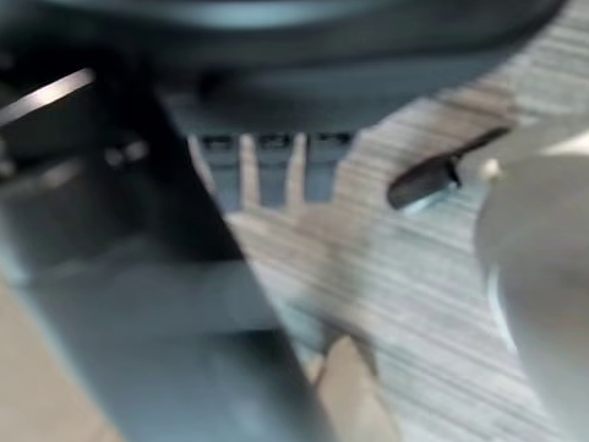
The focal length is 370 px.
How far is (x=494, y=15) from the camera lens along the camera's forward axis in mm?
63

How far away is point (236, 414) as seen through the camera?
0.07m

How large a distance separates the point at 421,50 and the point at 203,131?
0.158 feet

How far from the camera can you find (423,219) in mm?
631

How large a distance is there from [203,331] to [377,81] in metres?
0.05

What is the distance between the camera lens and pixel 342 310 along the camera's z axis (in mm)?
758

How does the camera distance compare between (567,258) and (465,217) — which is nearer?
(567,258)

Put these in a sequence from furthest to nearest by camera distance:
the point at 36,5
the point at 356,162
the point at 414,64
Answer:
1. the point at 356,162
2. the point at 414,64
3. the point at 36,5

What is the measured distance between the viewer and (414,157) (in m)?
0.60

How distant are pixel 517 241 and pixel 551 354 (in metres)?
0.06

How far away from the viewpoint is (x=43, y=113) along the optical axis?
0.157 ft

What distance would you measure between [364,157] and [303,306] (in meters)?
0.35

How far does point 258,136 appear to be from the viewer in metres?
0.11

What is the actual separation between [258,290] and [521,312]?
0.14m

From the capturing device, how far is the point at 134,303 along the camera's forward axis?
5.6cm

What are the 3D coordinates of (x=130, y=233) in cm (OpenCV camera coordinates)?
(-2.5, 0.2, 5.4)

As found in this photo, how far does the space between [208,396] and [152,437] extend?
0.01 metres

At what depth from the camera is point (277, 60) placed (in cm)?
5.8

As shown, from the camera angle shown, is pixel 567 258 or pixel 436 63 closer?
pixel 436 63

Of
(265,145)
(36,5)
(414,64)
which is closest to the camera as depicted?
(36,5)

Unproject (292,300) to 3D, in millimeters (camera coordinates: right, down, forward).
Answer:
(-7, 172, 803)

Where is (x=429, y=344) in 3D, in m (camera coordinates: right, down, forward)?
(0.246, 0.227, 0.703)
